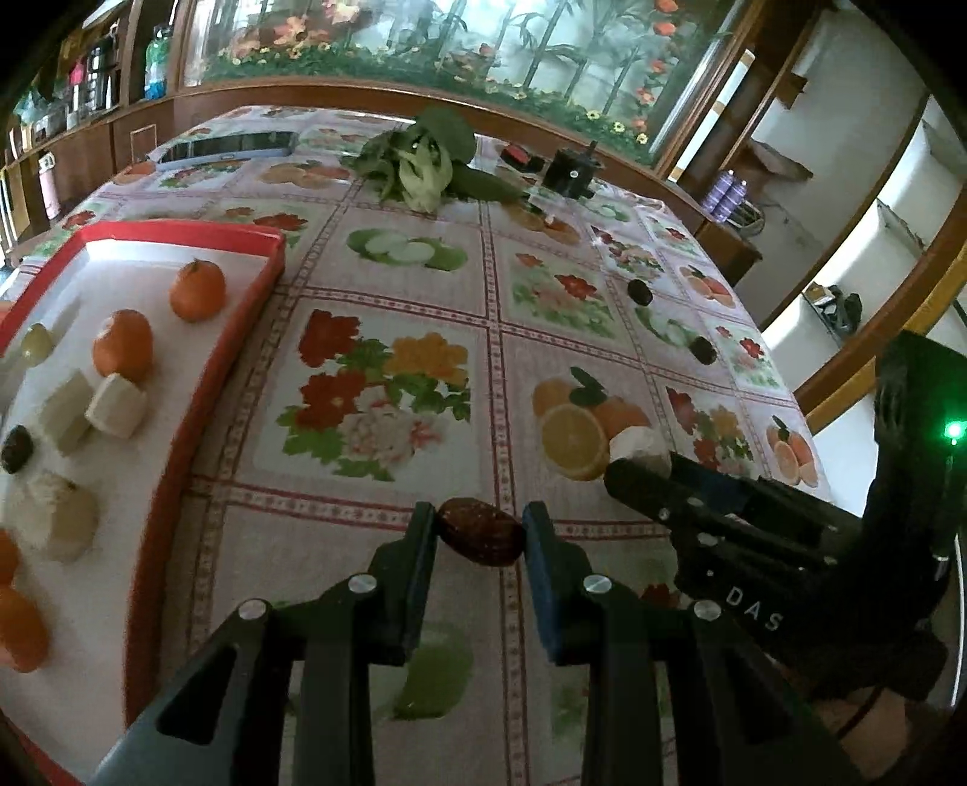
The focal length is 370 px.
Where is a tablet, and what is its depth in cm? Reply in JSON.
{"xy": [227, 149], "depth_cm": 25.3}
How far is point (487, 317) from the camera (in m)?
0.22
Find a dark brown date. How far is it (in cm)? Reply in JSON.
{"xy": [482, 540], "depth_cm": 10.7}
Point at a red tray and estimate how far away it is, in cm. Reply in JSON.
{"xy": [248, 315], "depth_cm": 14.4}
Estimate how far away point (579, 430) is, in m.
0.20
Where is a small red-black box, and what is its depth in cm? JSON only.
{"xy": [520, 158], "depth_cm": 41.6}
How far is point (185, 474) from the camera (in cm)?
11.4
